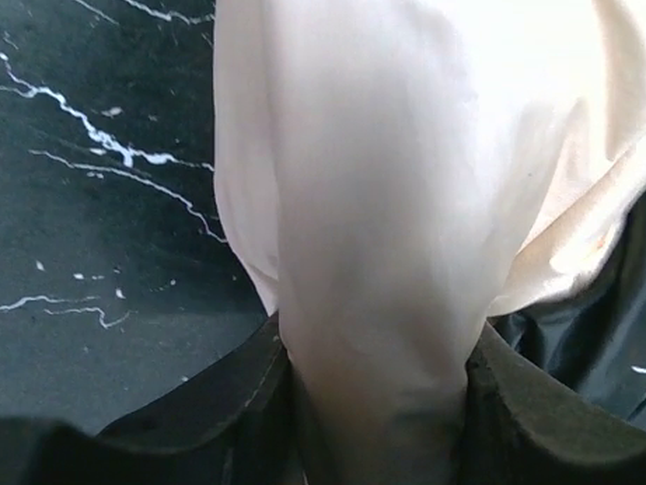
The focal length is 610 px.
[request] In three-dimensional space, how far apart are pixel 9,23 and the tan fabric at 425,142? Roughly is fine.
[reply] 0.08 meters
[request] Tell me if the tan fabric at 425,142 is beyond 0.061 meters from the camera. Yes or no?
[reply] yes
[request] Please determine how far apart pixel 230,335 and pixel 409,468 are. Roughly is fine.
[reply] 0.06 meters
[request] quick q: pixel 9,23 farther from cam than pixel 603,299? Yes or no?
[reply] no
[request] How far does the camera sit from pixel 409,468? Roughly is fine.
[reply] 0.10 meters
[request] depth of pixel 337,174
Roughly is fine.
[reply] 0.08 meters
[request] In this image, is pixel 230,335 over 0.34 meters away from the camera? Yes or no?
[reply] no
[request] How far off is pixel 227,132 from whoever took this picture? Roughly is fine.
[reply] 0.12 meters
